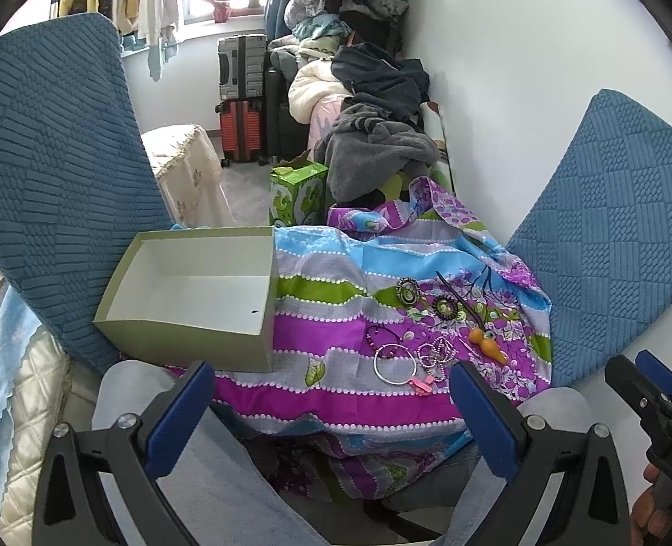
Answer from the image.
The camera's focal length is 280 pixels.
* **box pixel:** (x=190, y=296)
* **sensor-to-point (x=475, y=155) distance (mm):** 757
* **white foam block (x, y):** White foam block not visible.
